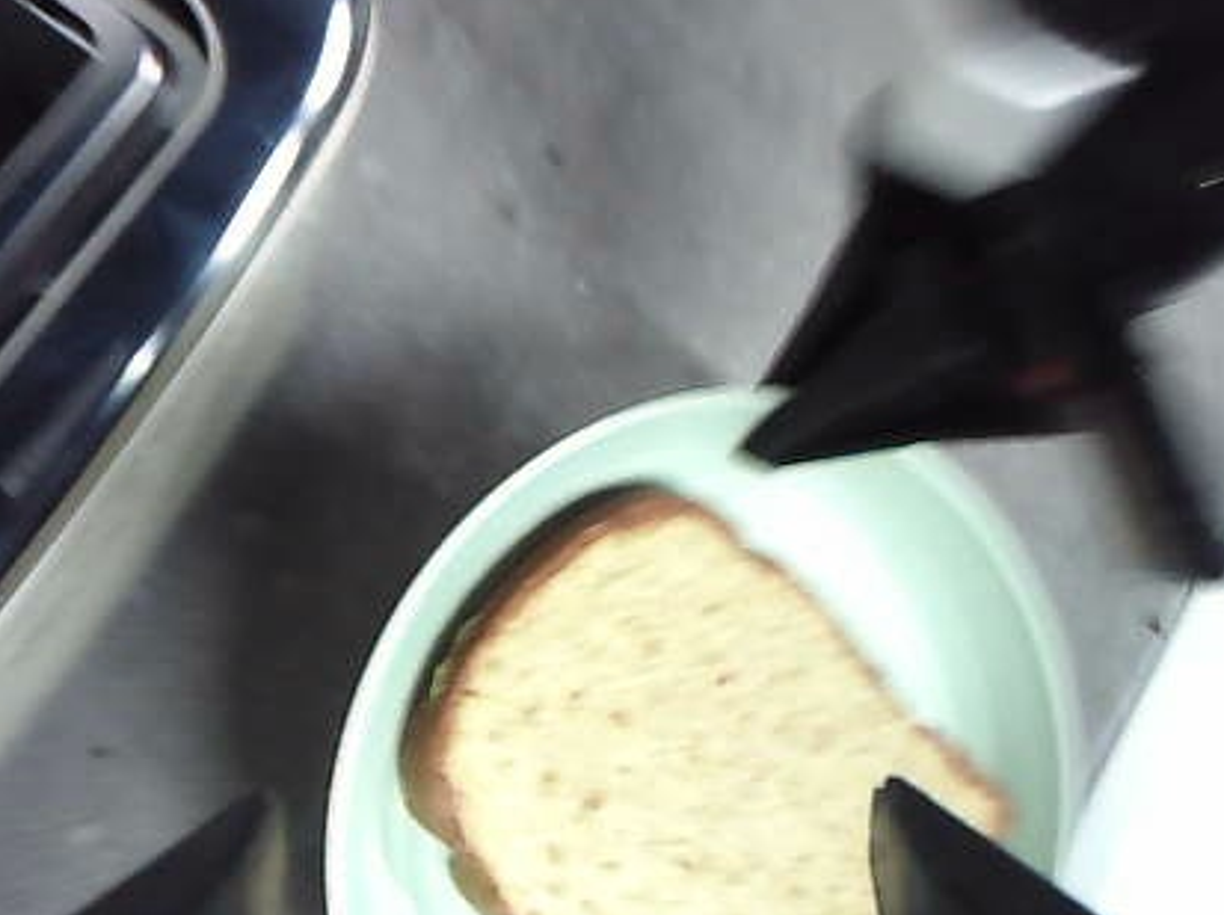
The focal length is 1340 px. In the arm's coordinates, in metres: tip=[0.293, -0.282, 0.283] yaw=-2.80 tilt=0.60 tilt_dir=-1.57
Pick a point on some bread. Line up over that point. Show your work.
Bread: at (650, 750)
Spot straight below the gripper: (402, 799)
Error right in the picture ≈ 0.054 m
Error up in the picture ≈ 0.011 m
Picture right, in the arm's axes = (cos(yaw), sin(yaw)) = (cos(-2.80), sin(-2.80)) = (-0.942, -0.335)
Picture up, in the arm's axes = (-sin(yaw), cos(yaw)) = (0.335, -0.942)
Move = error right × picture right + error up × picture up = 0.054 × (-0.942, -0.335) + 0.011 × (0.335, -0.942) = (-0.047, -0.028) m
Target = tip + move = (0.293, -0.282) + (-0.047, -0.028) = (0.246, -0.310) m
Distance to move = √((-0.047)² + (-0.028)²) = 0.055 m
Already lined up (within 0.02 m)? 0.055 ≥ 0.02, so no
